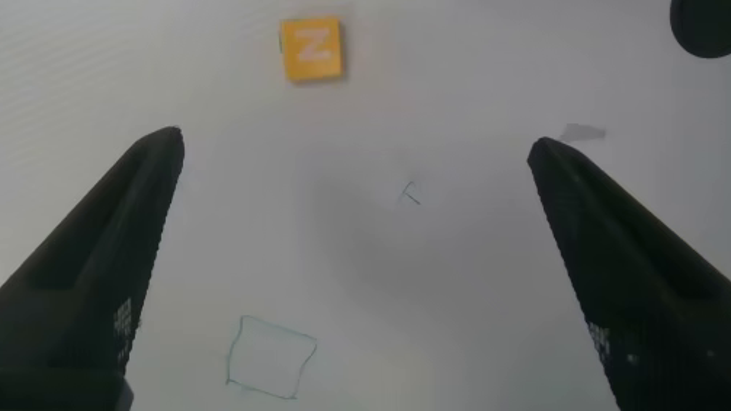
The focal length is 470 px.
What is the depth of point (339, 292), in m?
0.290
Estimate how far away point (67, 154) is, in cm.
25.8
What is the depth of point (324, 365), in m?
0.300
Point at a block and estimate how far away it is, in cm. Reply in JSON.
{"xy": [311, 35], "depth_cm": 23.9}
